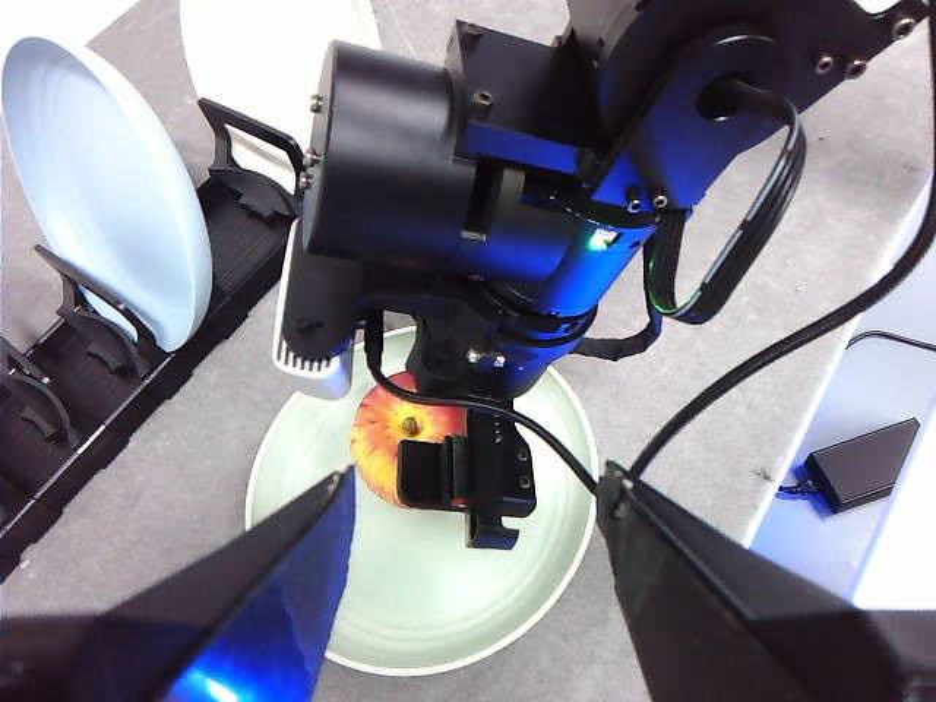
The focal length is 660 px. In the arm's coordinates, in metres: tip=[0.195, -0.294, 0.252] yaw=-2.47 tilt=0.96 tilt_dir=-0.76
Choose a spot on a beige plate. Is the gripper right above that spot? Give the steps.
Beige plate: at (278, 44)
Spot straight below the gripper: (571, 674)
Gap right in the picture ≈ -0.168 m
Gap up in the picture ≈ 0.398 m
Picture right, in the arm's axes = (cos(yaw), sin(yaw)) = (cos(-2.47), sin(-2.47)) = (-0.783, -0.622)
Picture up, in the arm's axes = (-sin(yaw), cos(yaw)) = (0.622, -0.783)
Move = gap right × picture right + gap up × picture up = -0.168 × (-0.783, -0.622) + 0.398 × (0.622, -0.783) = (0.379, -0.207) m
Goal = tip + move = (0.195, -0.294) + (0.379, -0.207) = (0.574, -0.501) m
Length of the move = √(0.379² + (-0.207)²) = 0.432 m
Lined up (within 0.02 m)? 0.432 ≥ 0.02, so no
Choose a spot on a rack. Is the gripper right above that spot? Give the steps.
Rack: at (89, 397)
Spot straight below the gripper: (571, 674)
Gap right in the picture ≈ -0.308 m
Gap up in the picture ≈ 0.175 m
Picture right, in the arm's axes = (cos(yaw), sin(yaw)) = (cos(-2.47), sin(-2.47)) = (-0.783, -0.622)
Picture up, in the arm's axes = (-sin(yaw), cos(yaw)) = (0.622, -0.783)
Move = gap right × picture right + gap up × picture up = -0.308 × (-0.783, -0.622) + 0.175 × (0.622, -0.783) = (0.350, 0.055) m
Goal = tip + move = (0.195, -0.294) + (0.350, 0.055) = (0.545, -0.239) m
Length of the move = √(0.350² + 0.055²) = 0.354 m
Lined up (within 0.02 m)? 0.354 ≥ 0.02, so no
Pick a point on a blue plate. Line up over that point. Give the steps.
Blue plate: at (101, 189)
Spot straight below the gripper: (571, 674)
Gap right in the picture ≈ -0.281 m
Gap up in the picture ≈ 0.287 m
Picture right, in the arm's axes = (cos(yaw), sin(yaw)) = (cos(-2.47), sin(-2.47)) = (-0.783, -0.622)
Picture up, in the arm's axes = (-sin(yaw), cos(yaw)) = (0.622, -0.783)
Move = gap right × picture right + gap up × picture up = -0.281 × (-0.783, -0.622) + 0.287 × (0.622, -0.783) = (0.399, -0.050) m
Goal = tip + move = (0.195, -0.294) + (0.399, -0.050) = (0.594, -0.344) m
Length of the move = √(0.399² + (-0.050)²) = 0.402 m
Lined up to begin with (within 0.02 m)? 0.402 ≥ 0.02, so no
